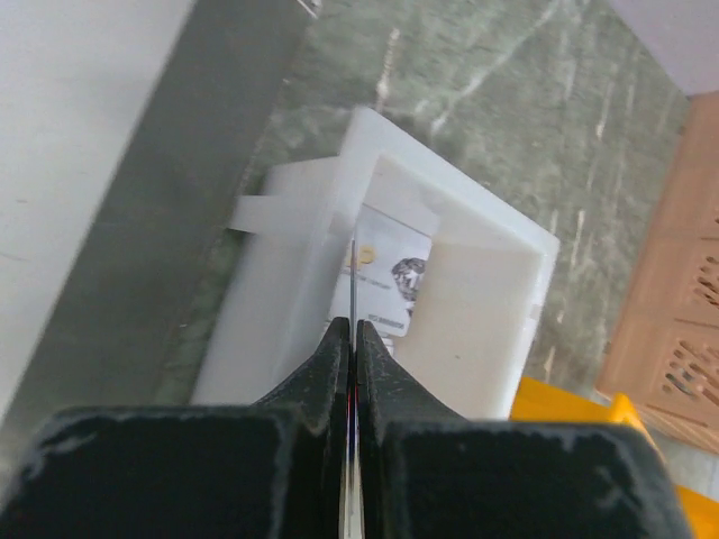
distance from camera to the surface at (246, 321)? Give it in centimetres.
16.5 cm.
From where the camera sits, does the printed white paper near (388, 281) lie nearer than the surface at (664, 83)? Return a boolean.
true
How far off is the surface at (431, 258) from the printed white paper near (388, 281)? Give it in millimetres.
Roughly 33 mm in a straight line.
